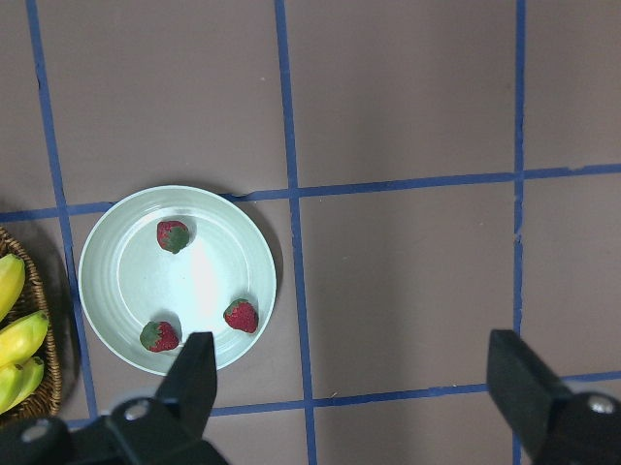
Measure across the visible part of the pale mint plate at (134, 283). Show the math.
Real size ≈ 19.5 cm
Opposite edges: (80, 289), (274, 268)
Apparent size = √((274 − 80)² + (289 − 268)²) = 195 px
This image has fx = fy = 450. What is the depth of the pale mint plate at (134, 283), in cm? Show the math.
Distance = focal length × real size ÷ apparent size = 450 × 19.5 ÷ 195 = 45.0 cm
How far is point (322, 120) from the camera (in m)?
0.46
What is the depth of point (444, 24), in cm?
45.0
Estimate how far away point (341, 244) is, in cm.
48.1
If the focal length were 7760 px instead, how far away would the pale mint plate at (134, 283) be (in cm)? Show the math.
Distance = focal length × real size ÷ apparent size = 7760 × 19.5 ÷ 195 = 776.0 cm
